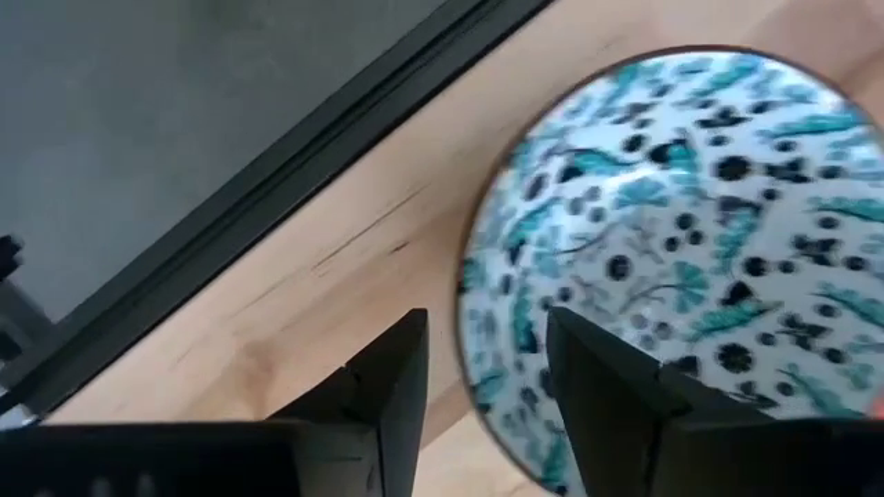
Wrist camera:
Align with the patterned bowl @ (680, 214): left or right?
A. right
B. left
A. right
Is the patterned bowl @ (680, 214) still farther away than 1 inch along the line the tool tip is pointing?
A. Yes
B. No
A. Yes
